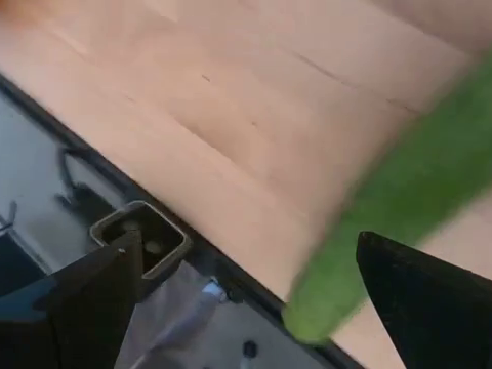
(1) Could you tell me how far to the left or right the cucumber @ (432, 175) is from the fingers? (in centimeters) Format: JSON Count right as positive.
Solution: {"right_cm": 6.8}
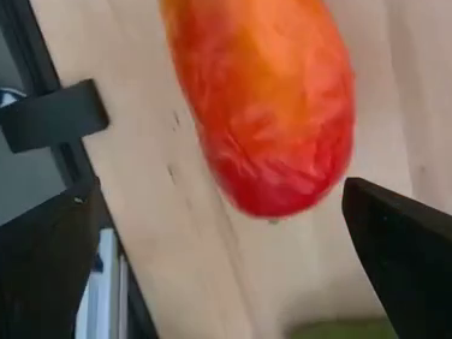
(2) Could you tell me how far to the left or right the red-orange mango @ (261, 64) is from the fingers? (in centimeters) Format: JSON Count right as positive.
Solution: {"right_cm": 1.2}
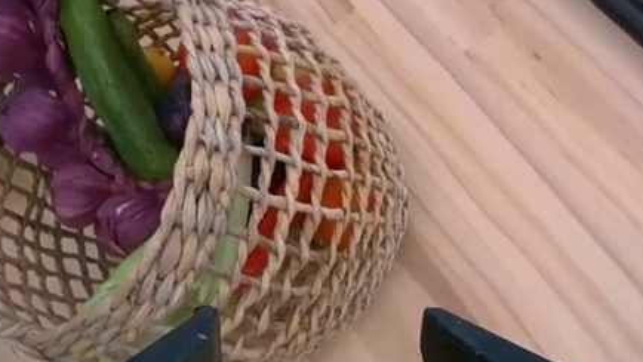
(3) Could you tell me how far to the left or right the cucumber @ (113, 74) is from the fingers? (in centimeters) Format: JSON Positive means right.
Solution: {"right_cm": -13.1}
